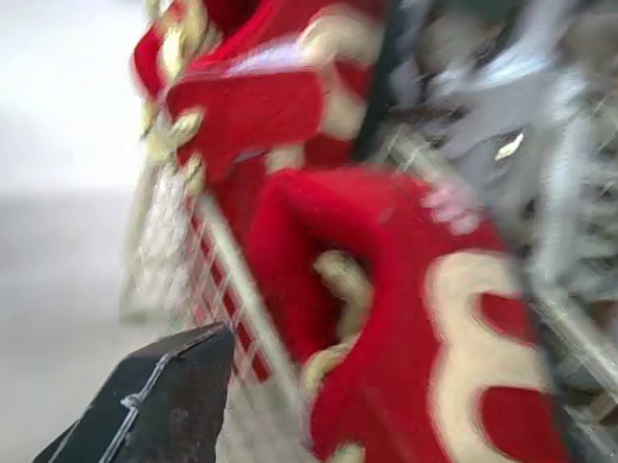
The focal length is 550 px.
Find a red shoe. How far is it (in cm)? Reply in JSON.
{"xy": [433, 423], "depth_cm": 10.3}
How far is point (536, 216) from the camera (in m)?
0.213
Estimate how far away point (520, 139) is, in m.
0.188
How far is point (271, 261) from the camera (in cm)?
12.6
